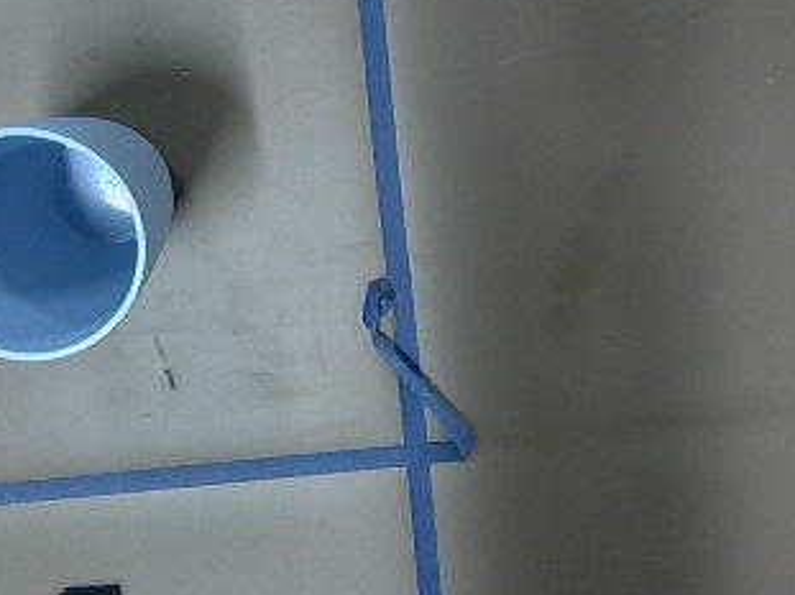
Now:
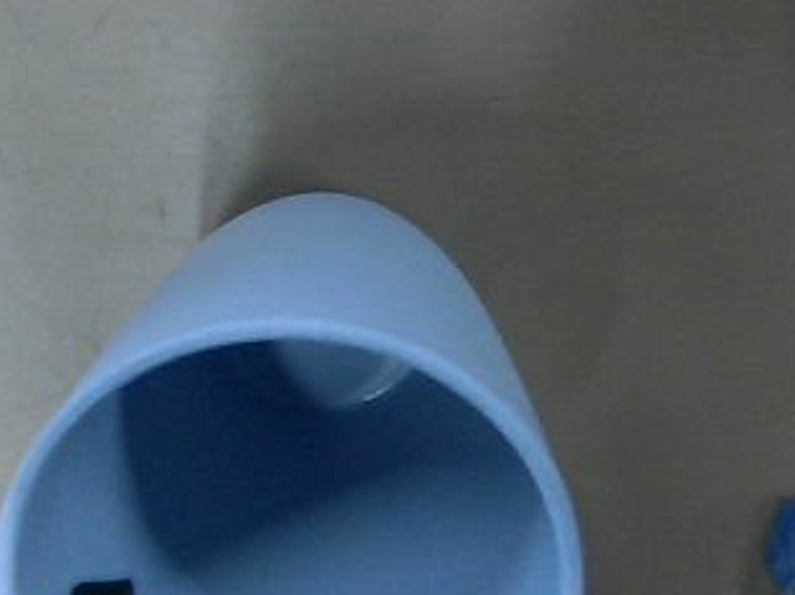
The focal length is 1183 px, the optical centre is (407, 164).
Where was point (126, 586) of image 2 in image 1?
on the gripper
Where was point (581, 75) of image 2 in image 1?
[228, 53]
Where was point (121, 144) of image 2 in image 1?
out of view
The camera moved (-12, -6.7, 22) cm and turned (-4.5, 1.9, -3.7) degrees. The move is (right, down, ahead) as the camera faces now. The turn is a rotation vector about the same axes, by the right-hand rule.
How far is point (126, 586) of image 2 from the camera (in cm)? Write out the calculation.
In image 1: it moves with the camera, so can't triangulate
Estimated depth ≈ 14.2 cm
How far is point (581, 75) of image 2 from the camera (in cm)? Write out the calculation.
In image 1: (228, 53)
Lens distortion: small
With the camera's turn undone = (228, 53) rotated by (4.5, -1.9, 3.7) degrees = (196, -55)
Shift in x = 196 - 581 = -385 px
Pixels from centre = 196 - 407 = -211 px
Depth = (focal length * move right - pixels from centre * move ahead) / shift = (1183 * (-12) - (-211) * 22) / (-385) = (-14196 - (-4642)) / (-385) = -9554 / (-385) = 24.8 cm
